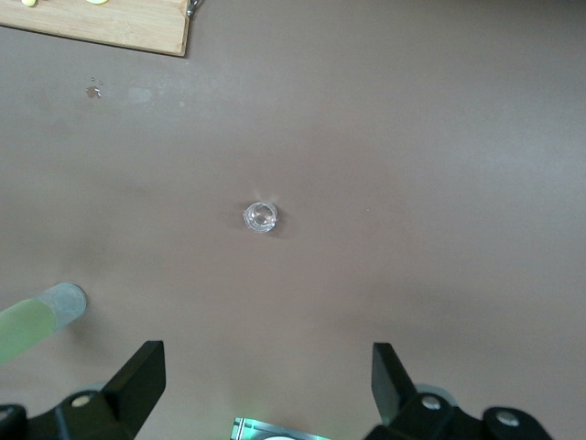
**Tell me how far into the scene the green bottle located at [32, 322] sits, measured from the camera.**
54.1 centimeters.

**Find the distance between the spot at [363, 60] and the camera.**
57.0 centimeters.

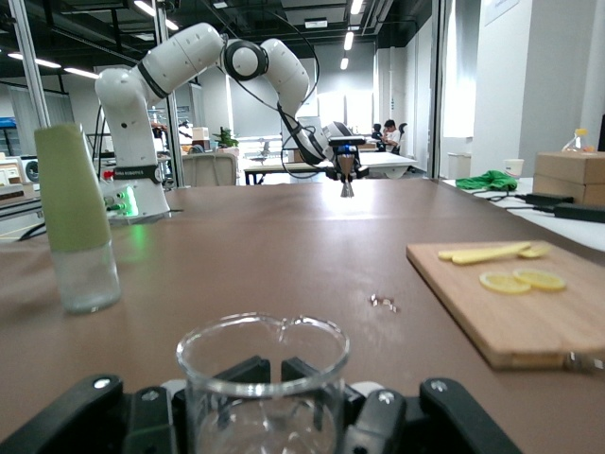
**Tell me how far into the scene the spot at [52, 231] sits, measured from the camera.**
44.3 centimeters.

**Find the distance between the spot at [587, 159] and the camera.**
90.3 centimeters.

